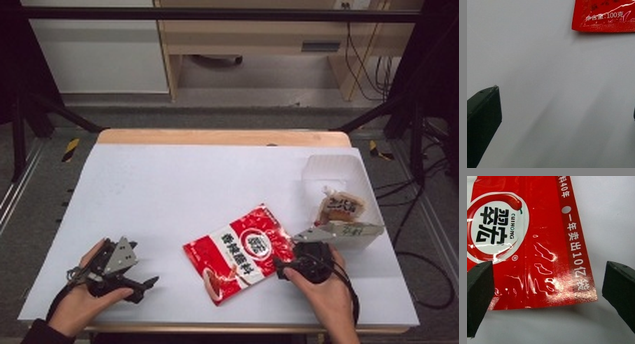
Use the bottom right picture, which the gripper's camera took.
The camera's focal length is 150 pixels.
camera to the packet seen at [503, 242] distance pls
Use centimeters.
Maybe 12.4cm.
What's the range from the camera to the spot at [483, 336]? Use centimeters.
The camera is 10.0cm from the spot at [483, 336].
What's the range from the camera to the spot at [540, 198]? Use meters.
Estimated at 0.143m.
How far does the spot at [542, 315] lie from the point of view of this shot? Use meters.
That's 0.110m.
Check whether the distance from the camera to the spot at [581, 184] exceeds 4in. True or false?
true
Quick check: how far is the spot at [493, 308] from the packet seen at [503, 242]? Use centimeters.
They're about 5.4cm apart.
